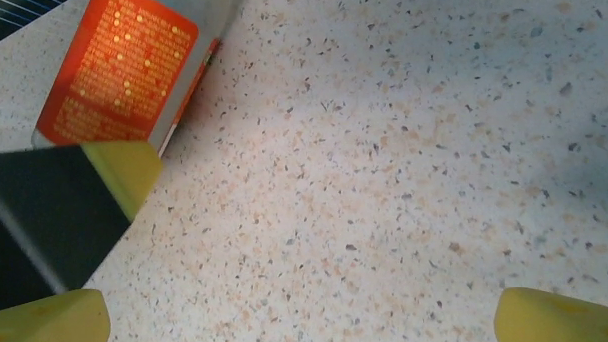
Relative to the gripper, the bottle is on the left.
Along where the gripper points, the separation between its tips and the bottle is eleven centimetres.
Aligning the fingers with the bottle, as seen in the wrist camera, takes a vertical move of five centimetres up.
